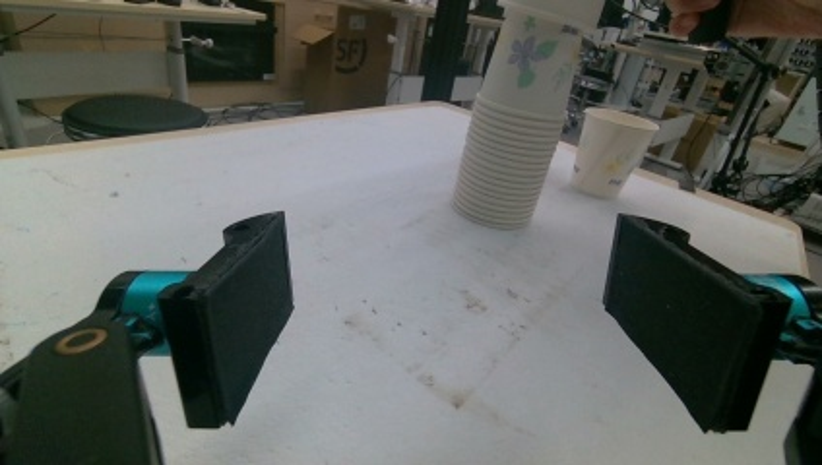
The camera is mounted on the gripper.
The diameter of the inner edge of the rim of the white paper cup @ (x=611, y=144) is 64 mm.
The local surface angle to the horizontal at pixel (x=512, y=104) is 81 degrees.
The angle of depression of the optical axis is 28 degrees.
